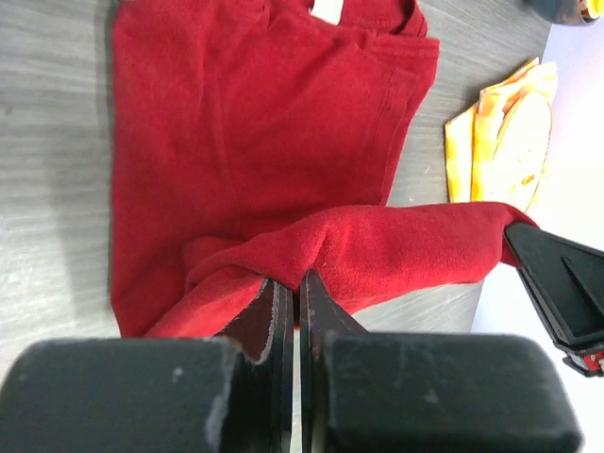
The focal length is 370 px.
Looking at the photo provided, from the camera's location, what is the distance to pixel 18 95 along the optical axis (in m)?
0.16

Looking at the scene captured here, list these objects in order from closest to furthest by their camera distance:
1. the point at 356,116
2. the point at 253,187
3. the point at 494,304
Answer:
the point at 253,187 → the point at 356,116 → the point at 494,304

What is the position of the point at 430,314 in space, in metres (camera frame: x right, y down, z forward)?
(0.181, 0.122, 0.522)

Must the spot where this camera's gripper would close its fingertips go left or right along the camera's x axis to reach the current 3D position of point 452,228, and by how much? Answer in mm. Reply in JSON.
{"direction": "right", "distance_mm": 84}

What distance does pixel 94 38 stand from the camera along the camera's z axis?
17.6 centimetres

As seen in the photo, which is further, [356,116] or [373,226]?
[356,116]

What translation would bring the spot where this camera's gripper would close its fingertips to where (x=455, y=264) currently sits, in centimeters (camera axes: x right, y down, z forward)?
(8.2, 0.0, 4.0)

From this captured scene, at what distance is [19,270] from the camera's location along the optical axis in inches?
7.19

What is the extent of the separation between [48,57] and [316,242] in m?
0.15

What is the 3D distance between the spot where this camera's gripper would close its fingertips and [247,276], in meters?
0.02

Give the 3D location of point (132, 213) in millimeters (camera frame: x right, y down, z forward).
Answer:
(-95, -8, 206)

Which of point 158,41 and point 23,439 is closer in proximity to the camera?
point 23,439

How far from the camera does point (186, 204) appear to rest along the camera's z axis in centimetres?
22.0

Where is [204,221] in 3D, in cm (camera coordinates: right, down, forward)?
(-6.1, -0.4, 22.9)

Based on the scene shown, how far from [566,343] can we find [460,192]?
25.6 centimetres

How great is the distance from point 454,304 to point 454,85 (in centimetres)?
33.0

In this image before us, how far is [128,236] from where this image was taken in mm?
207

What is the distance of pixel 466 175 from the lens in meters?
0.43

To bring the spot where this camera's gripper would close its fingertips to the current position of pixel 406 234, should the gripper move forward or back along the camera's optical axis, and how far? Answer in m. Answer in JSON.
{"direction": "forward", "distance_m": 0.029}

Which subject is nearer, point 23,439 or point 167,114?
point 23,439

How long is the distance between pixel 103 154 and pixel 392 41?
8.91 inches

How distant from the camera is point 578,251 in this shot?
0.23 meters

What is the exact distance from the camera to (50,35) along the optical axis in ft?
0.54

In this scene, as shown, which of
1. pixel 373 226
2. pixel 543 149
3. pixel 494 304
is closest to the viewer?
pixel 373 226

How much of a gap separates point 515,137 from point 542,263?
0.996 ft

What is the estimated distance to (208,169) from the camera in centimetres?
22.4

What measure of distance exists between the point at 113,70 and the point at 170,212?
0.08 meters
